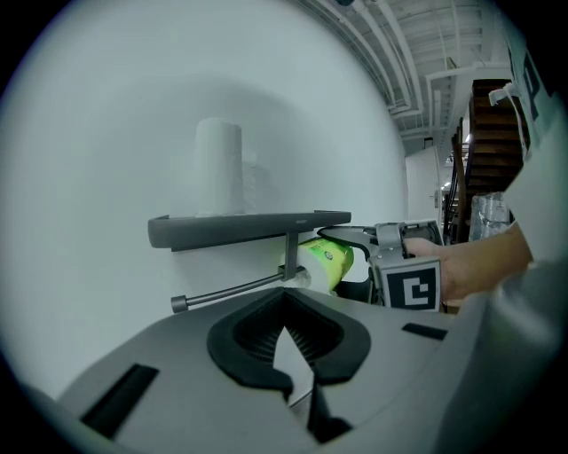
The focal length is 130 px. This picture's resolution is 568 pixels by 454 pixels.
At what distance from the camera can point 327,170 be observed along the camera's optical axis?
0.329 meters

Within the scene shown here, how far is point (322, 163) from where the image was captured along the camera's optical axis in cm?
31.4

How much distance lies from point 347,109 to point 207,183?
1.962 ft

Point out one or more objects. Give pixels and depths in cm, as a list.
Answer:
- shelf [248,225]: 11.5 cm
- bare holder bar [233,290]: 13.3 cm

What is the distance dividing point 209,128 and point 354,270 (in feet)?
1.925

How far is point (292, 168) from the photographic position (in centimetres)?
25.7

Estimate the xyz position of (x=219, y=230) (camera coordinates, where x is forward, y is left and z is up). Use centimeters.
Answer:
(9.9, 5.1, -0.4)

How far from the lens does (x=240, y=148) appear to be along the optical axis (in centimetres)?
13.4

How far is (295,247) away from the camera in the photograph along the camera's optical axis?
17.1 centimetres

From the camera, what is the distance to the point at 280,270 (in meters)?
0.180

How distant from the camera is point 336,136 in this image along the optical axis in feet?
1.145

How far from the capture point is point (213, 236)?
0.318 ft

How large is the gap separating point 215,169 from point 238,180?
0.086 ft

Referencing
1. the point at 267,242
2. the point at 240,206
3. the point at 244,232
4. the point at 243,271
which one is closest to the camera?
the point at 244,232

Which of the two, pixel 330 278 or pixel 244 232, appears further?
pixel 330 278

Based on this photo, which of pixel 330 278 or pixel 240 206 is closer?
pixel 240 206

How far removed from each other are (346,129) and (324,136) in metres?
0.167

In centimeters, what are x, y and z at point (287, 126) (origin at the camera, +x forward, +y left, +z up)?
(24.0, -0.8, 20.7)
